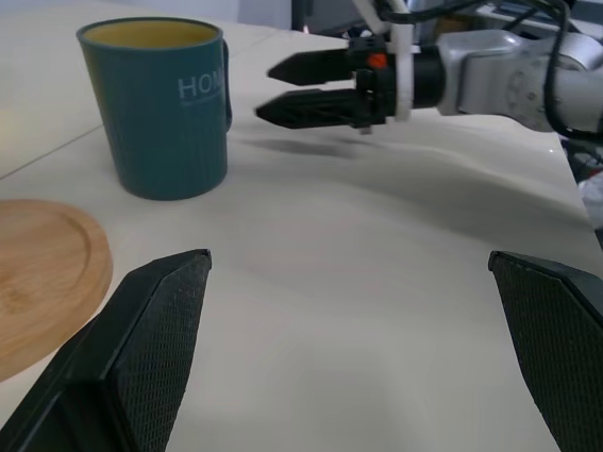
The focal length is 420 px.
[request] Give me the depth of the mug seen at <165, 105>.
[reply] 0.245 m
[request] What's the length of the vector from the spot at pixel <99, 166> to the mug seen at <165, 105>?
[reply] 0.105 m
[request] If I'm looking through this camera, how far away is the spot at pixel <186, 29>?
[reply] 0.274 m
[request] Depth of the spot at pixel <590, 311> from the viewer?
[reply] 0.067 m
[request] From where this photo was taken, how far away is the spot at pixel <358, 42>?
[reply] 0.325 m
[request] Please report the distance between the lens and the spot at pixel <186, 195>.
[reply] 0.285 m
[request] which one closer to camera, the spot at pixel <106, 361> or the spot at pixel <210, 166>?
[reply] the spot at pixel <106, 361>
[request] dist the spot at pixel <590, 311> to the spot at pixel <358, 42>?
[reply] 0.302 m
